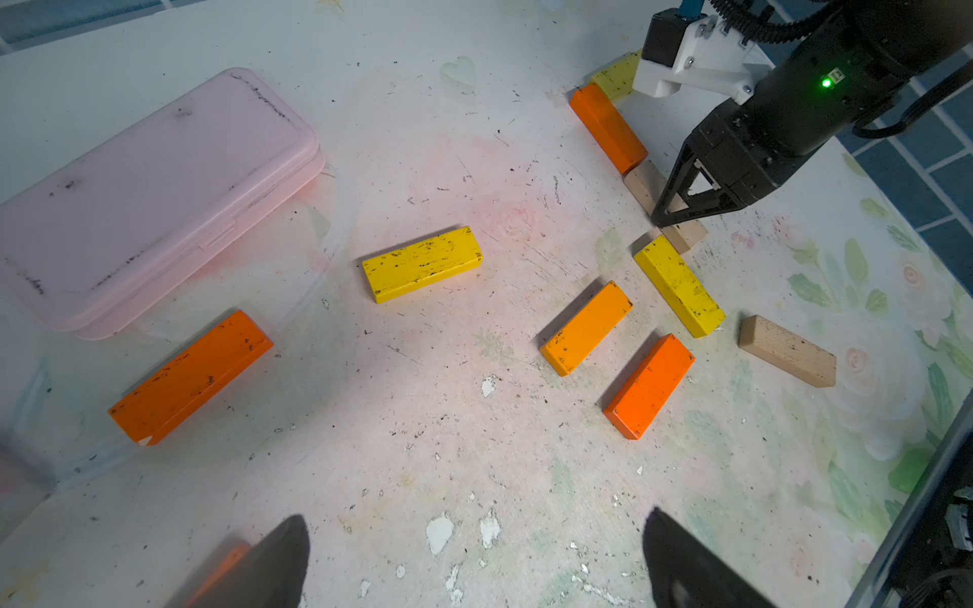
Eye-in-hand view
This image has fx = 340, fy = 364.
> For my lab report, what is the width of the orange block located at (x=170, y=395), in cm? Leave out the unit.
3.2
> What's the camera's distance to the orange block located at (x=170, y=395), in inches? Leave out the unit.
8.3
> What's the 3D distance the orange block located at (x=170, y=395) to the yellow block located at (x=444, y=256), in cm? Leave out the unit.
19.3
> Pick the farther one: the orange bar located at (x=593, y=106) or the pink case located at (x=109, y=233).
orange bar
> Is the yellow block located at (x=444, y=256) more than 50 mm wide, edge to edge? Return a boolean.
false
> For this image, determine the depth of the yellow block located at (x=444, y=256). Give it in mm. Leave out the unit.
263
